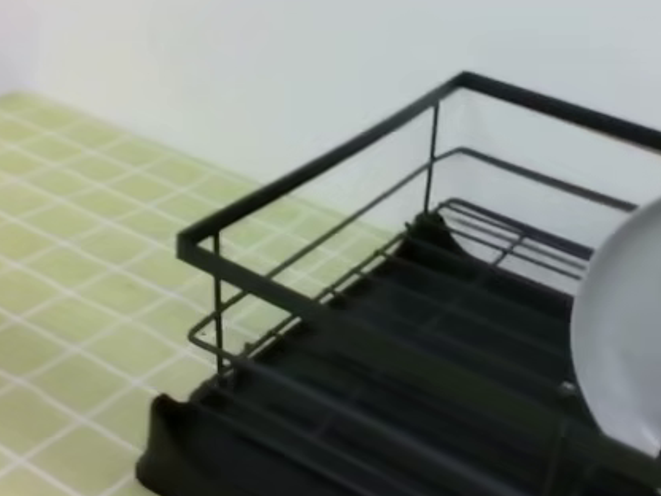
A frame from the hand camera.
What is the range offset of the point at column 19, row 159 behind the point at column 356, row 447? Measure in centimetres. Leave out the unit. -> 28.4
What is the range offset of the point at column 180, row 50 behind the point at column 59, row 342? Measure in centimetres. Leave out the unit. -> 21.0
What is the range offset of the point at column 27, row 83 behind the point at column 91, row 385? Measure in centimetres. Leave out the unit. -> 35.6
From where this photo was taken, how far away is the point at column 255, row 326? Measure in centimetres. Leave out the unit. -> 61.7
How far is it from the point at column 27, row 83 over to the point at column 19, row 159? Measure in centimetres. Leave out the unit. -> 14.1
